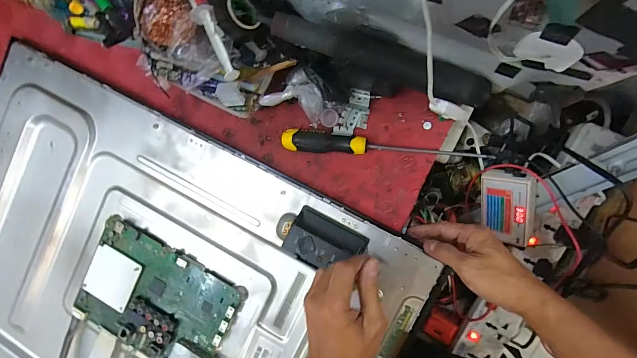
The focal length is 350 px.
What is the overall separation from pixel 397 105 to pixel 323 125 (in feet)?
0.31

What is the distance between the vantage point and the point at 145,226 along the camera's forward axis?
1.612 feet

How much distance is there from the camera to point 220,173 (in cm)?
46.7

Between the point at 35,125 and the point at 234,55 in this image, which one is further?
the point at 35,125

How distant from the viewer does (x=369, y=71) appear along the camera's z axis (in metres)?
0.39

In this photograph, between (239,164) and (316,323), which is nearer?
(316,323)

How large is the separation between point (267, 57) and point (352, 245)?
0.24 metres

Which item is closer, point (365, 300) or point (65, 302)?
point (365, 300)

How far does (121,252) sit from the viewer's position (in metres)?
0.48

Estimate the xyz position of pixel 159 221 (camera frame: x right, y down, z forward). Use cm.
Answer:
(-22.1, 5.9, 49.0)

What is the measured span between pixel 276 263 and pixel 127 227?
218 mm

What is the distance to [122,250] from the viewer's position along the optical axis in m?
0.48

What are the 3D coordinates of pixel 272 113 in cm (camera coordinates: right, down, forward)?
(-6.1, -8.7, 46.5)

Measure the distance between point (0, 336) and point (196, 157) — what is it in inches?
16.82

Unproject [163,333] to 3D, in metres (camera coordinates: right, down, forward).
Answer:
(-0.203, 0.203, 0.462)

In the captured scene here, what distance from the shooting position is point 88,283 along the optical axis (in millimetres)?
500

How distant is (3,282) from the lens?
1.771 feet

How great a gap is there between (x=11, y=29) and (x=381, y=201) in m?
0.62

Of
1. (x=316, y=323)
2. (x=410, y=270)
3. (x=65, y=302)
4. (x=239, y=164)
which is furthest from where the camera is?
(x=65, y=302)

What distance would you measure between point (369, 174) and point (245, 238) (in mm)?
182

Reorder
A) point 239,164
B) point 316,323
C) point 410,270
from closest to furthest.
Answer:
point 316,323 → point 410,270 → point 239,164

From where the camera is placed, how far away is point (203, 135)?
48.0 cm

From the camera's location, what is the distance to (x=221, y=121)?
0.48 metres
